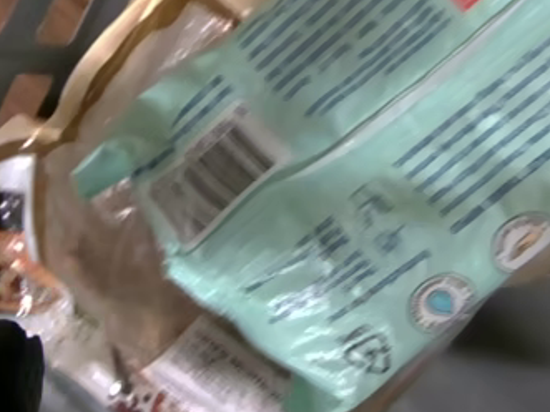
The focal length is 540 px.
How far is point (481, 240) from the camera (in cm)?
9.8
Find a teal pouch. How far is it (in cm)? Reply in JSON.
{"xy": [363, 158], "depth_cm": 9.9}
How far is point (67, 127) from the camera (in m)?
0.146
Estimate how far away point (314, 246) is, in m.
0.101
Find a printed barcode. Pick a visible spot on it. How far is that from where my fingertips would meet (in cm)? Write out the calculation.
Where the fingertips would meet: pixel (287, 353), depth ≈ 9.5 cm
Printed barcode: pixel (215, 176), depth ≈ 10.1 cm
Ahead = object depth - fingertip depth = 10.1 - 9.5 = 0.6 cm
Right of the fingertips ≈ -1.3 cm
Down from the fingertips ≈ -3.1 cm
Straight-line distance = sqrt(ahead^2 + right^2 + down^2) = sqrt(0.6^2 + (-1.3)^2 + (-3.1)^2) = 3.4 cm
